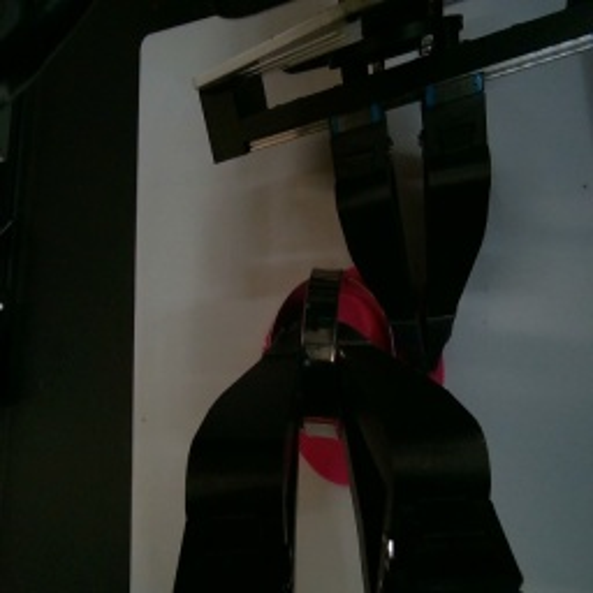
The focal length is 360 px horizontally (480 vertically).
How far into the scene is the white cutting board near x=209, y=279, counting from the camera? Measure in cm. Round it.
22
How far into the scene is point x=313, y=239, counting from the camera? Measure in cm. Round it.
21
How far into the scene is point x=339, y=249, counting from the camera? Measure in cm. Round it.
20
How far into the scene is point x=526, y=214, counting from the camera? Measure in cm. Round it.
19
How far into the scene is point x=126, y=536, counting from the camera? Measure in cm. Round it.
20
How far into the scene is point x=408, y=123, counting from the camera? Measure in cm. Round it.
21
